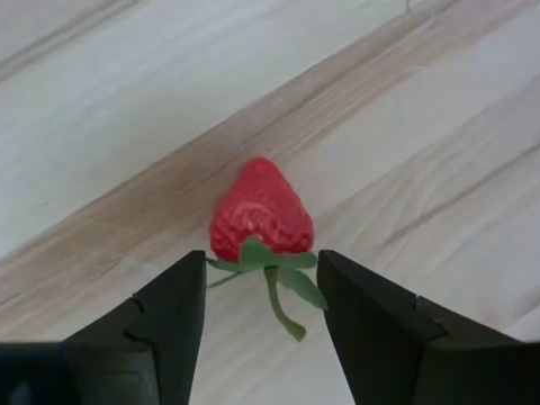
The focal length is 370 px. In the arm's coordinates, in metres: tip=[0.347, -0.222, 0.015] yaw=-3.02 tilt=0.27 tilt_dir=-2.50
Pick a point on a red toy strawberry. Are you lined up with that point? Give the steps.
Red toy strawberry: at (258, 210)
Where the gripper would land: (264, 269)
Error right in the picture: about -0.003 m
Error up in the picture: about 0.018 m
Picture right, in the arm's axes = (cos(yaw), sin(yaw)) = (cos(-3.02), sin(-3.02)) = (-0.993, -0.121)
Picture up, in the arm's axes = (-sin(yaw), cos(yaw)) = (0.121, -0.993)
Move = error right * picture right + error up * picture up = -0.003 * (-0.993, -0.121) + 0.018 * (0.121, -0.993) = (0.005, -0.018) m
Target = tip + move = (0.347, -0.222) + (0.005, -0.018) = (0.352, -0.240) m
Distance to move = sqrt(0.005^2 + (-0.018)^2) = 0.019 m
Lined up (within 0.02 m)? 0.019 < 0.02, so yes
